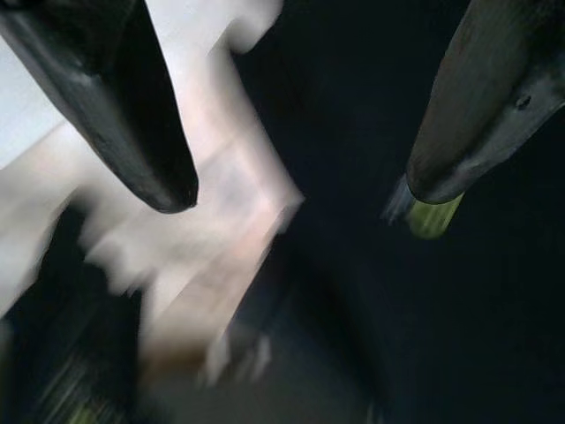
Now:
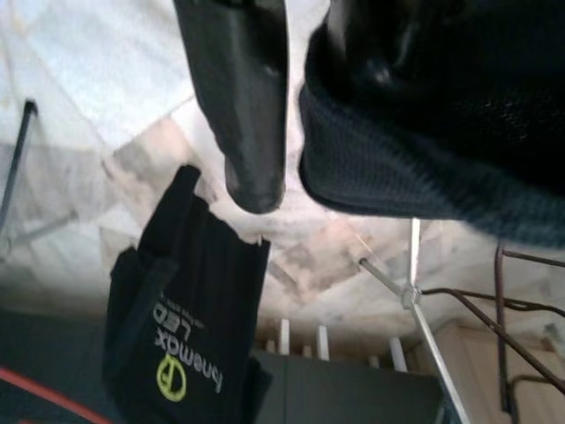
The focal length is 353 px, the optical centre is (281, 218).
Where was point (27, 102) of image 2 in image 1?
out of view
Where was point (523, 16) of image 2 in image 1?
moved
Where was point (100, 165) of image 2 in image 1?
out of view
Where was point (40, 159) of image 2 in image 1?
out of view
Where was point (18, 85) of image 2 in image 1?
out of view
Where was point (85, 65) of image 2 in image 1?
out of view
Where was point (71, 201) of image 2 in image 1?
out of view
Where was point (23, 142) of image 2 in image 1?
out of view
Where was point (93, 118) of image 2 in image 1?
out of view
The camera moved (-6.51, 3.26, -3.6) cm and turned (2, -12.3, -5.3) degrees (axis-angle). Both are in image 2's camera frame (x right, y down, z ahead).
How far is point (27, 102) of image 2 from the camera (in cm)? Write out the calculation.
Same point in image 1: out of view, so can't triangulate
Estimated depth ~ 86.0 cm
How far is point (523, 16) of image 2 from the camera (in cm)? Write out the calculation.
Same point in image 1: it moved, so can't triangulate
Estimated depth ~ 8.2 cm
